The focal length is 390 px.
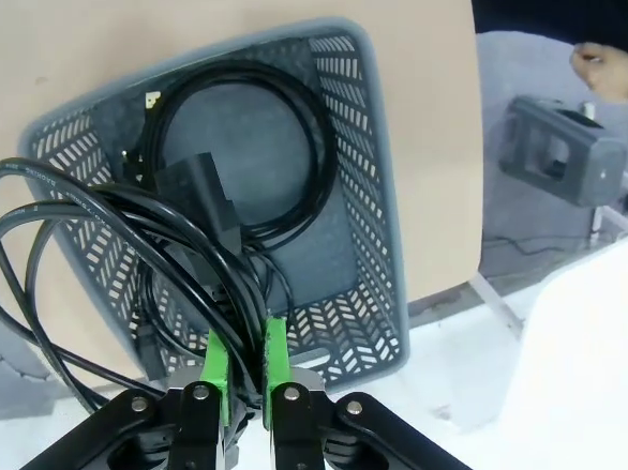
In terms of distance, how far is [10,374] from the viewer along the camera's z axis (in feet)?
4.684

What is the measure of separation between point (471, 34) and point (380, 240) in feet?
0.751

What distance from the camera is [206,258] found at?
124 millimetres

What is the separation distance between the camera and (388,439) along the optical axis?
8.3cm

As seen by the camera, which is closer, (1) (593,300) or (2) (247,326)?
(2) (247,326)

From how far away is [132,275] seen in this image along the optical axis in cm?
30.9

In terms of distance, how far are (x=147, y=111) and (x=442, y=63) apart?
0.275 metres

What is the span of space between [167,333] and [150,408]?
0.223 metres

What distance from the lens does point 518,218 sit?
1545 millimetres

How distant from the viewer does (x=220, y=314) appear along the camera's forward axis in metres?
0.125

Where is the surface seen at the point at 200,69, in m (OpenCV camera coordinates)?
(-0.091, -0.135, 0.289)

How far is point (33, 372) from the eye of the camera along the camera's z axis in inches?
57.29

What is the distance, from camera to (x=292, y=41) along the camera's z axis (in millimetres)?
303

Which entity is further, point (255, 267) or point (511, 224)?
point (511, 224)

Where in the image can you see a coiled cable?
(184,257)

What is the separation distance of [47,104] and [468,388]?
154.4cm

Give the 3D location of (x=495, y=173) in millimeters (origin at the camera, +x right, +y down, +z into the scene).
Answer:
(713, -242, 1414)

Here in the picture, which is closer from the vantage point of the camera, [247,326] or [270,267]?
[247,326]
